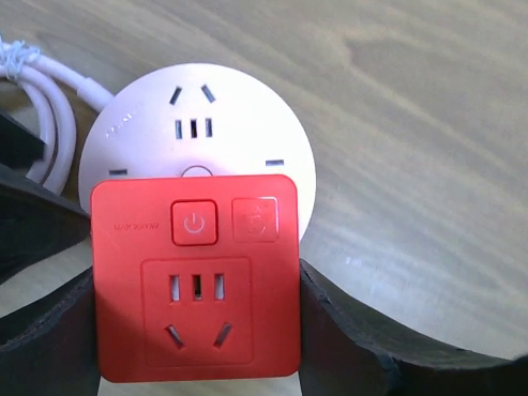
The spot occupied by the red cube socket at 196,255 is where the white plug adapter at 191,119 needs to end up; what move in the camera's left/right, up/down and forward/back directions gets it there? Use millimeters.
5 to the right / 51 down / 52 back

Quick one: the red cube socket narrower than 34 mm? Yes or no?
no

